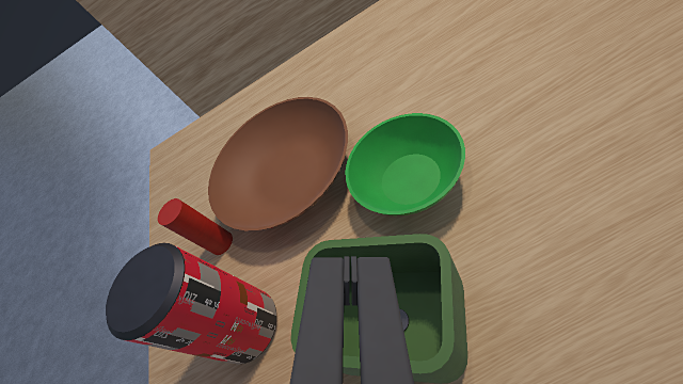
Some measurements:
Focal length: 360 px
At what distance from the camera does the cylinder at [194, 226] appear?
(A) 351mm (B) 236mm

A

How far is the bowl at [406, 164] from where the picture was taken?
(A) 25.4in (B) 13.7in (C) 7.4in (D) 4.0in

B

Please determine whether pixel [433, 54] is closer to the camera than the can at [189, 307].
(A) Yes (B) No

B

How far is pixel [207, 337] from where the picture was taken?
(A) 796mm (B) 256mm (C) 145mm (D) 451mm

B

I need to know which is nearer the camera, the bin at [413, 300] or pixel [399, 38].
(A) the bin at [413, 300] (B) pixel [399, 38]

A

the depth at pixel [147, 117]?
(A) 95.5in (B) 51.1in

A

